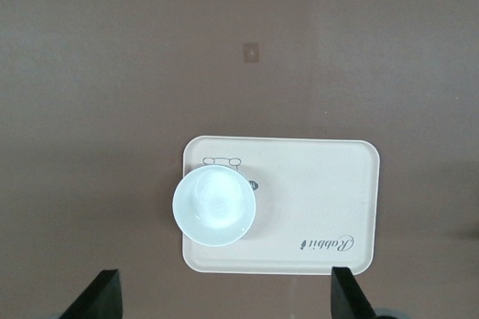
Input: Give me the side offset to the tray near (315, 186), measured from the fingertips. Tell me briefly.
Output: Probably 11 cm right.
Input: What is the forward (approach-axis) distance from the jaw tips to the white bowl near (213, 203)? Tell me briefly.
Output: About 38 cm along the axis.
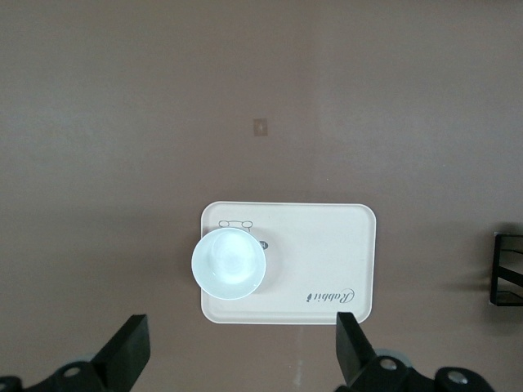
Input: Give me the side offset to the white bowl near (227, 263), measured from the fingertips. Tell me briefly.
Output: Probably 5 cm left.
Input: What is the forward (approach-axis) distance from the jaw tips to the white bowl near (227, 263)? Tell me briefly.
Output: About 38 cm along the axis.
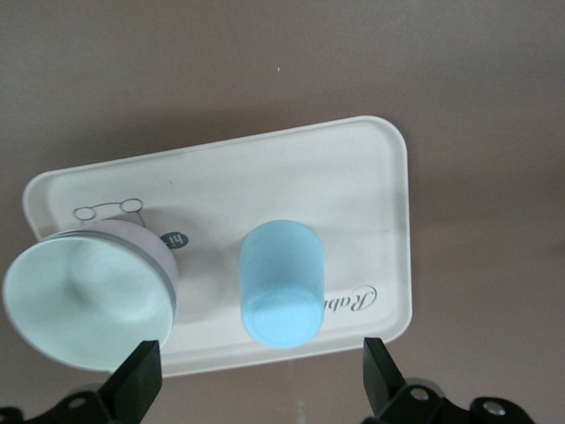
Input: Give me the side offset to the tray near (334, 177), measured from the fingertips. Tell me briefly.
Output: Probably 5 cm right.
Input: What is the forward (approach-axis) distance from the jaw tips to the light blue cup near (281, 256)? Tell me briefly.
Output: About 8 cm along the axis.
